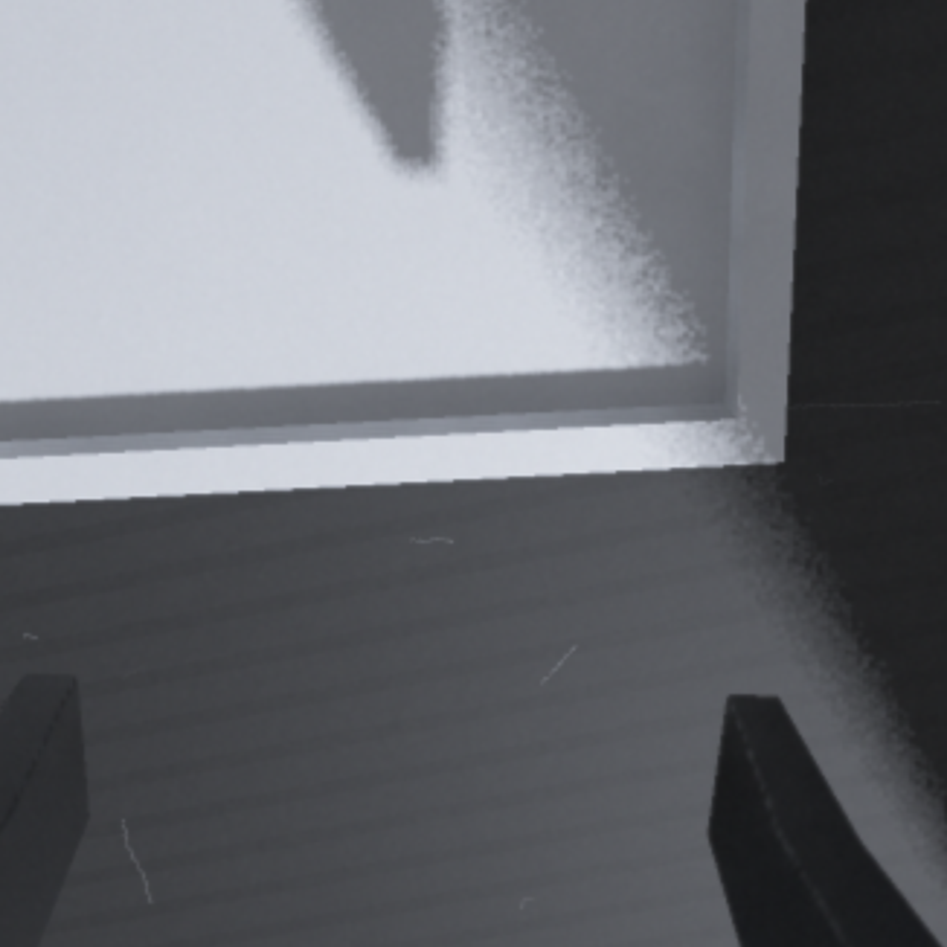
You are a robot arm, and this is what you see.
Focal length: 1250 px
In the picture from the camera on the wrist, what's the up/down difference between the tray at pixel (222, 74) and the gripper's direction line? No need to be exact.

Up 7 centimeters.

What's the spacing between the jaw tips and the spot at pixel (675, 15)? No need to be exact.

12 centimeters.

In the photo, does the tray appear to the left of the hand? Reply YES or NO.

YES.

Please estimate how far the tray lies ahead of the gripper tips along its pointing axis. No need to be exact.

8 centimeters.

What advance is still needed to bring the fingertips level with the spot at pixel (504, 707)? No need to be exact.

8 centimeters.

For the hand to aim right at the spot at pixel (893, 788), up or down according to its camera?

Down.

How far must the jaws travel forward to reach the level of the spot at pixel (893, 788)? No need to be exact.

8 centimeters.

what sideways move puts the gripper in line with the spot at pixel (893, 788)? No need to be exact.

Right 9 centimeters.

